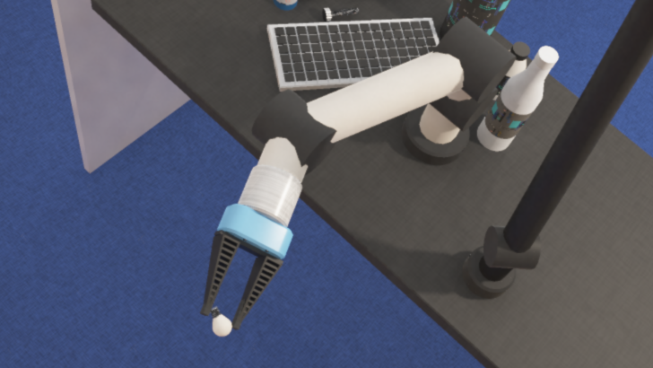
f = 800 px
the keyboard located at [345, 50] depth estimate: 1.38 metres.
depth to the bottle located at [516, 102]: 1.23 metres.
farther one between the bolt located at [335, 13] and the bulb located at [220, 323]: The bolt.
